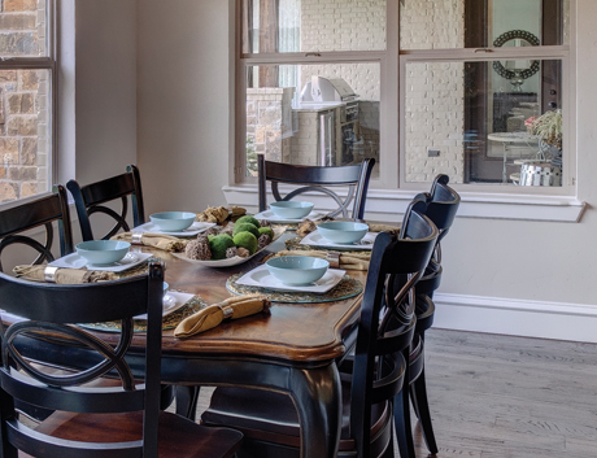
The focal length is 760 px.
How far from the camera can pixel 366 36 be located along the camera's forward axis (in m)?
3.85

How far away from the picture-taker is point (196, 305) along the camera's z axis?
1.86 m

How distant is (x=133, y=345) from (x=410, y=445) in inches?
39.9

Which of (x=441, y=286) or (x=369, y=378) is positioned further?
(x=441, y=286)

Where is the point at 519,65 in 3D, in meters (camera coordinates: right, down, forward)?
(1.08, -0.80, 3.62)

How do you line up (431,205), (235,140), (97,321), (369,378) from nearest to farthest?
(97,321), (369,378), (431,205), (235,140)

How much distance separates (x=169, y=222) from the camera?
102 inches

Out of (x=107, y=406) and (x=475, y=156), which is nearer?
(x=107, y=406)

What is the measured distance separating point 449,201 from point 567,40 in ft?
5.95

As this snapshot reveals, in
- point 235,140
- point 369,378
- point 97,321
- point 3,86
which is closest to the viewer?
point 97,321

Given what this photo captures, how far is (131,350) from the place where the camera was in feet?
5.62

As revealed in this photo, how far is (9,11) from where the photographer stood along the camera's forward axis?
3.33m

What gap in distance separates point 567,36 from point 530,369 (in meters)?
1.53

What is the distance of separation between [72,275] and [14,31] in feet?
6.10

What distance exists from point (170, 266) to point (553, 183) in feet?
7.14

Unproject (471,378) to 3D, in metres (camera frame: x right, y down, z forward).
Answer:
(0.72, 0.60, 3.27)

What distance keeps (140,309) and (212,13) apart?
285 cm

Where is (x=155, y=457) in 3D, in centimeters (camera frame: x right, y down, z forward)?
(-27, 42, 155)

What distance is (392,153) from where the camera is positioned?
12.7 feet

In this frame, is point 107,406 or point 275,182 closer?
point 107,406

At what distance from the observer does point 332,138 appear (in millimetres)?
4039

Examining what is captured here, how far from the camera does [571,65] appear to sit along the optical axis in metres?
3.51

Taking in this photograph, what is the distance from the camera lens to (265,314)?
184cm
